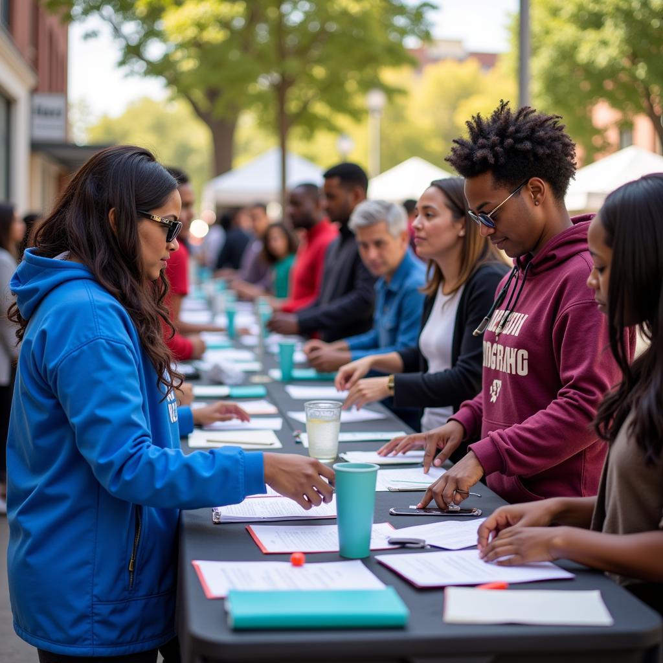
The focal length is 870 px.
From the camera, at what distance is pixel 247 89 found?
16.3 meters

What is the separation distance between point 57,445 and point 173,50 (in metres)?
18.3

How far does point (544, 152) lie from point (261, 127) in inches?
740

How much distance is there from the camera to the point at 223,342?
6.48 metres

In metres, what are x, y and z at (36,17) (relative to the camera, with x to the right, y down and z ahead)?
(-7.18, -7.65, 21.27)

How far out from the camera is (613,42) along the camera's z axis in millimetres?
18969

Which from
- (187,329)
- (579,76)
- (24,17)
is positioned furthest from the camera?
(579,76)

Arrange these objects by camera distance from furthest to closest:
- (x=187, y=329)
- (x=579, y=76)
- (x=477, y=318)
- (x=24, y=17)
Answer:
(x=579, y=76), (x=24, y=17), (x=187, y=329), (x=477, y=318)

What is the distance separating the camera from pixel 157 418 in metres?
2.19

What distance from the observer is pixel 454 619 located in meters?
1.60

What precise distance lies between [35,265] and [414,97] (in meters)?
51.2

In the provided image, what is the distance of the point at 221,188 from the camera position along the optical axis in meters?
19.1

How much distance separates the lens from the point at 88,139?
70062mm

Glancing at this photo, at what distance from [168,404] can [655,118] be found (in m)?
17.4

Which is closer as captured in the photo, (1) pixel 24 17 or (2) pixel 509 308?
(2) pixel 509 308

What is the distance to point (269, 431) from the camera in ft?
11.2

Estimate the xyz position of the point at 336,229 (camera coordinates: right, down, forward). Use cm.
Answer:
(4, -87, 746)

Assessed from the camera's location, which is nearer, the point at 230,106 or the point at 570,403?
the point at 570,403

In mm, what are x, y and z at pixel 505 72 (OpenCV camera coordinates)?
(5934, -8819, 29703)

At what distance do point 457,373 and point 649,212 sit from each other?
5.36ft

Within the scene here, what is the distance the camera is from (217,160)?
78.3 feet

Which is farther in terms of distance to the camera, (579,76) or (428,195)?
(579,76)

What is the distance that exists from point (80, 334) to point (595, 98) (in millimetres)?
21785
